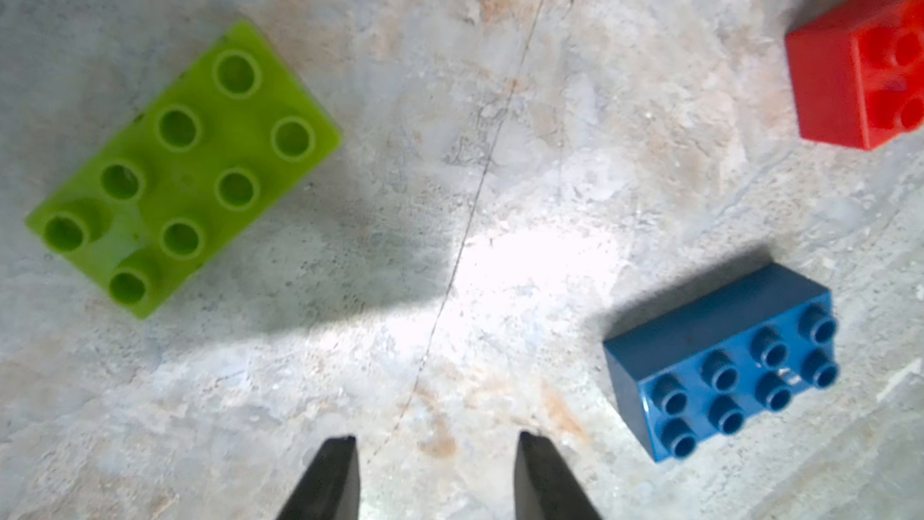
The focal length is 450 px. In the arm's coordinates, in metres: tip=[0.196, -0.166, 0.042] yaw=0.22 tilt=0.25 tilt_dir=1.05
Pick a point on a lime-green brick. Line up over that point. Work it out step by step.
Lime-green brick: pixel (234, 132)
Spot straight below the gripper: (411, 347)
Gap right in the image ~ -0.038 m
Gap up in the image ~ 0.062 m
Image right, in the arm's axes = (cos(yaw), sin(yaw)) = (cos(0.22), sin(0.22)) = (0.976, 0.218)
Image up, in the arm's axes = (-sin(yaw), cos(yaw)) = (-0.218, 0.976)
Move = gap right * image right + gap up * image up = -0.038 * (0.976, 0.218) + 0.062 * (-0.218, 0.976) = (-0.051, 0.052) m
Goal = tip + move = (0.196, -0.166) + (-0.051, 0.052) = (0.145, -0.114) m
Length of the move = sqrt((-0.051)**2 + 0.052**2) = 0.073 m
Lined up before moving (within 0.02 m)? 0.073 >= 0.02, so no
